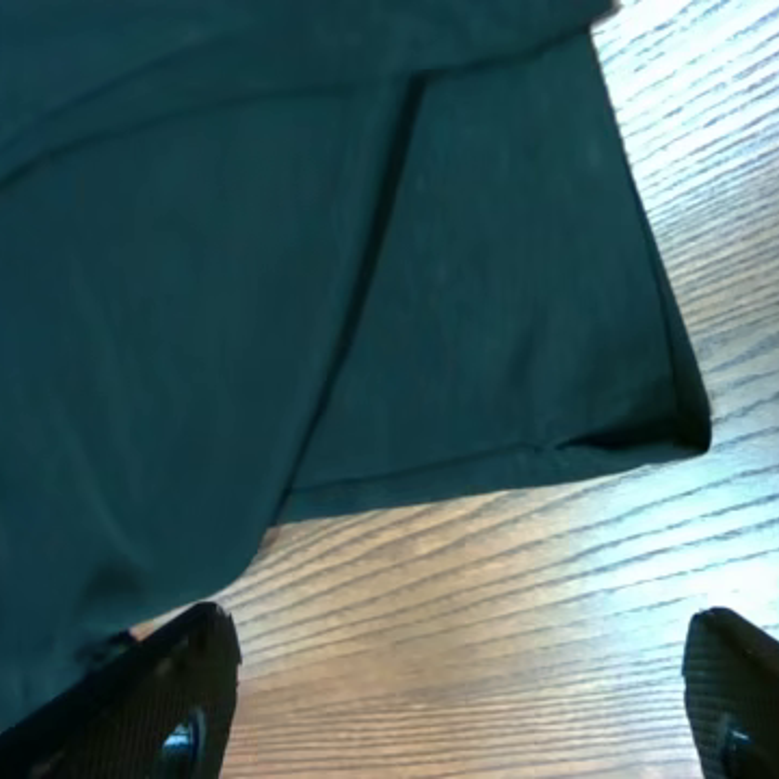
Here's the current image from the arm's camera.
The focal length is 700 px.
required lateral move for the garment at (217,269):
Left
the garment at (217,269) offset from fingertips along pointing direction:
7.4 in
